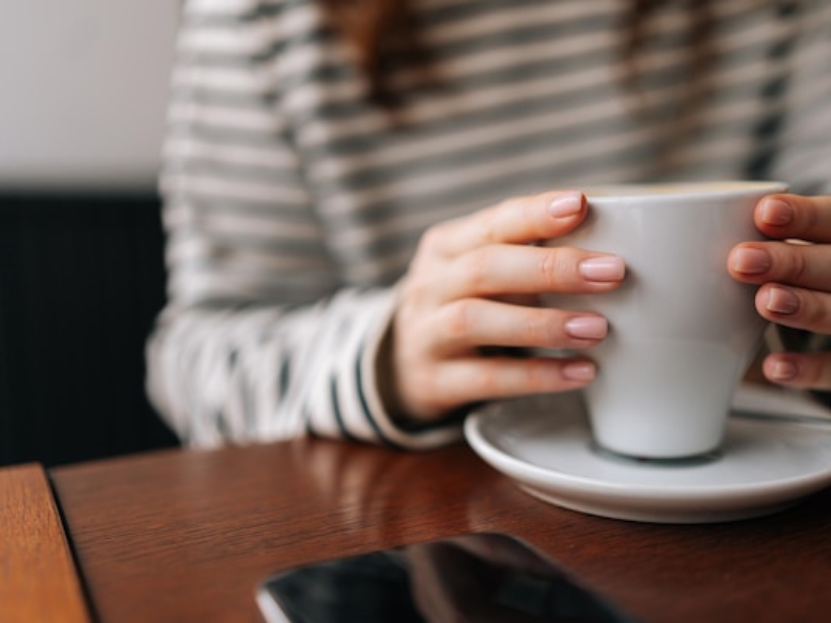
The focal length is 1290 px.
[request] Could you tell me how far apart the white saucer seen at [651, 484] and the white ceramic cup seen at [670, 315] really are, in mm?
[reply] Estimated: 64 millimetres.
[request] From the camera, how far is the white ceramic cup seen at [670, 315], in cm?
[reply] Maybe 48.4 centimetres.
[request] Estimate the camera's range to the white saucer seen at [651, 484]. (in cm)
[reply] 49.0 centimetres or so.
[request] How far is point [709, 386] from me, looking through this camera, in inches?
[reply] I'd estimate 20.1 inches.
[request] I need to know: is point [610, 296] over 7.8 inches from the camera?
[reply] yep
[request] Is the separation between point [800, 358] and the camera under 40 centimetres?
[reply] nope
